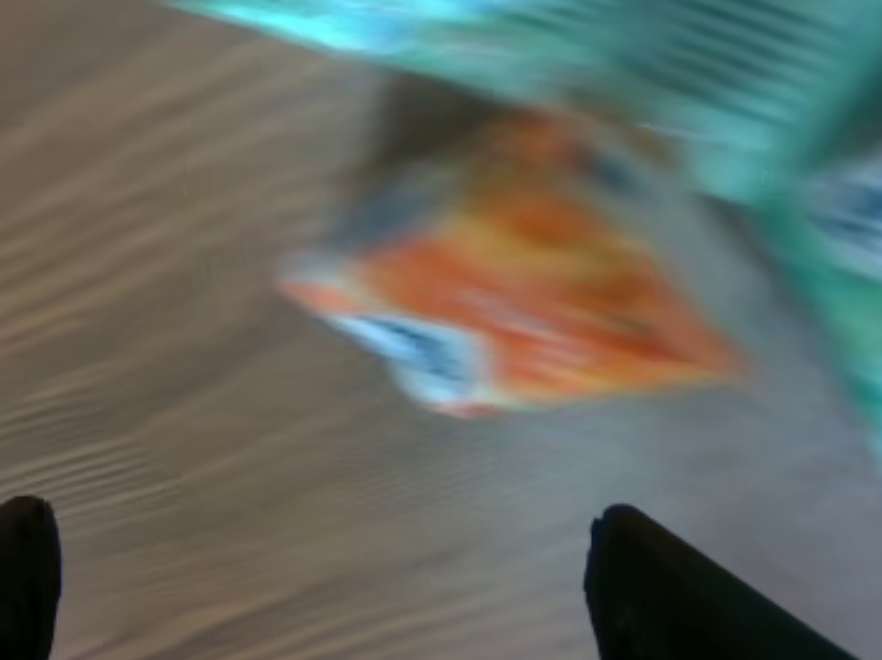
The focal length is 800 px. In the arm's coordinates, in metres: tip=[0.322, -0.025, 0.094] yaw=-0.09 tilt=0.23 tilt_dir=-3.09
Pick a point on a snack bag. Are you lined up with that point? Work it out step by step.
Snack bag: pixel (519, 270)
Going straight down, the gripper lands at: (435, 209)
Offset right in the picture ≈ 0.021 m
Offset up in the picture ≈ -0.009 m
Picture right, in the arm's axes = (cos(yaw), sin(yaw)) = (cos(-0.09), sin(-0.09)) = (0.996, -0.090)
Picture up, in the arm's axes = (-sin(yaw), cos(yaw)) = (0.090, 0.996)
Move = offset right × picture right + offset up × picture up = 0.021 × (0.996, -0.090) + (-0.009) × (0.090, 0.996) = (0.020, -0.011) m
Goal = tip + move = (0.322, -0.025) + (0.020, -0.011) = (0.342, -0.036) m
Length of the move = √(0.020² + (-0.011)²) = 0.023 m
Lined up (within 0.02 m)? 0.023 ≥ 0.02, so no
